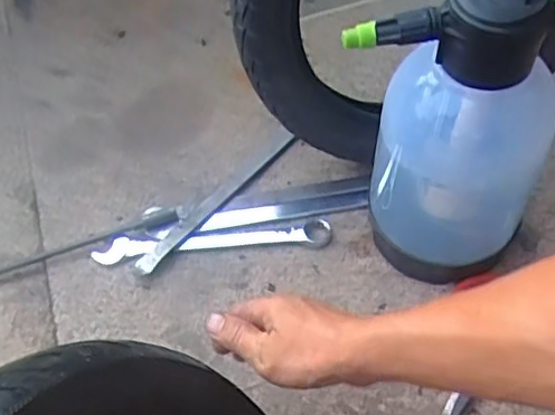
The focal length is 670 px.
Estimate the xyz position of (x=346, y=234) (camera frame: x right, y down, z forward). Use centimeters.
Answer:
(7.1, 2.8, 68.7)

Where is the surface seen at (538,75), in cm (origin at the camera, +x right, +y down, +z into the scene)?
(21.1, -10.6, 53.7)

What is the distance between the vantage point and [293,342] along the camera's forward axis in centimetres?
44.0

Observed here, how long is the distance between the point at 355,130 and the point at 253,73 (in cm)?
11.9

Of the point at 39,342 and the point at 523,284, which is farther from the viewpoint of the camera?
the point at 39,342

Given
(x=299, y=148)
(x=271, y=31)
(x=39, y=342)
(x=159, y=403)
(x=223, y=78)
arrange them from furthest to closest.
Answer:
(x=223, y=78)
(x=299, y=148)
(x=39, y=342)
(x=271, y=31)
(x=159, y=403)

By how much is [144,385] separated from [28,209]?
1.364 ft

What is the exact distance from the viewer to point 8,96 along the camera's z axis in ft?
2.737

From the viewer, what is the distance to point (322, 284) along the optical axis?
656mm

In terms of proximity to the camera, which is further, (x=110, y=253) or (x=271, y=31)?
(x=110, y=253)

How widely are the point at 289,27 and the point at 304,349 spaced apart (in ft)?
0.945

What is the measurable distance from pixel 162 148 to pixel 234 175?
0.310 ft

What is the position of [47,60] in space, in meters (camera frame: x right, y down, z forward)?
(-0.293, -0.187, 0.863)

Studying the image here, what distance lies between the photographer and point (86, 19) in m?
0.894

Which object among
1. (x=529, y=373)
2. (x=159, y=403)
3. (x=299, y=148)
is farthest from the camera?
(x=299, y=148)

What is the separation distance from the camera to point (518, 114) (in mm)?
541

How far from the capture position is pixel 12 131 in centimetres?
80.0

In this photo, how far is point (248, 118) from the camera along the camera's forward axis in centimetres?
78.1

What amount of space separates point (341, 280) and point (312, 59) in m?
0.291

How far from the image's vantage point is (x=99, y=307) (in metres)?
0.662

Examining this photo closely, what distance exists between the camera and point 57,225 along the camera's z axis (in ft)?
2.357

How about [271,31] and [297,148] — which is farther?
[297,148]

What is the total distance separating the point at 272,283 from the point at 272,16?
254 millimetres
